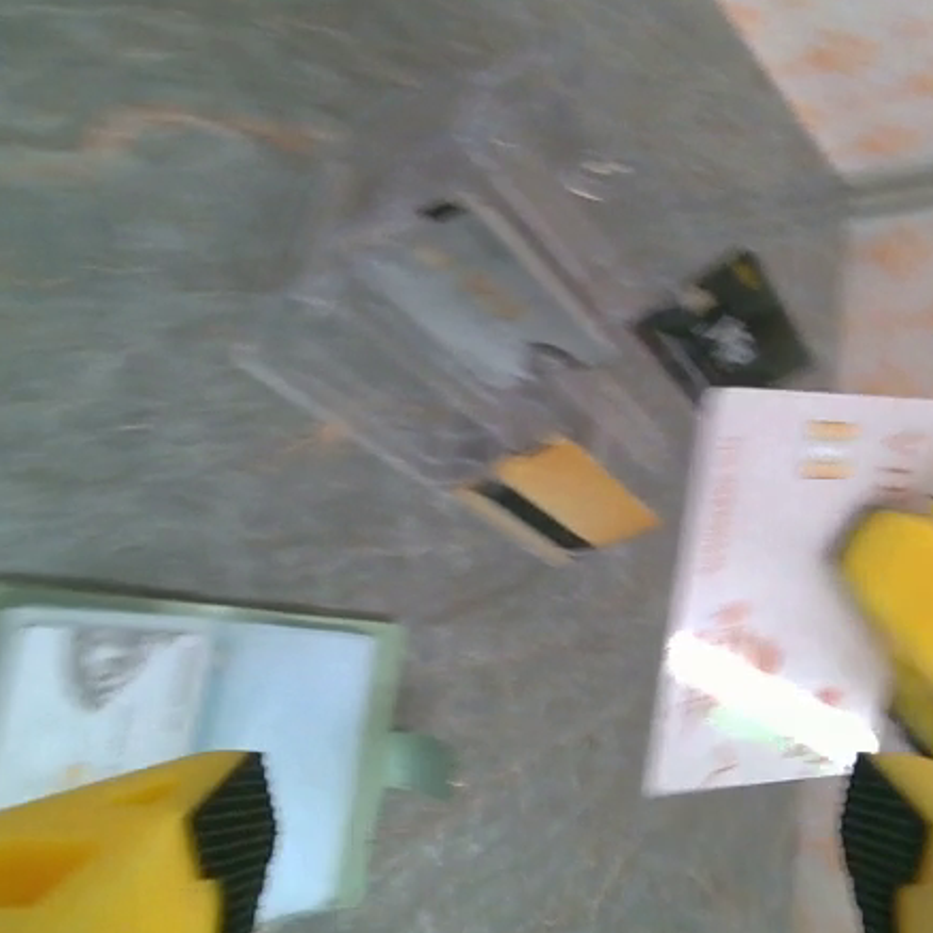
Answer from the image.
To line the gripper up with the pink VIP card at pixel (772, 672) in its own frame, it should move 1.8 inches right and 1.5 inches down.
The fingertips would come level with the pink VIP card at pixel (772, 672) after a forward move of 2.8 inches.
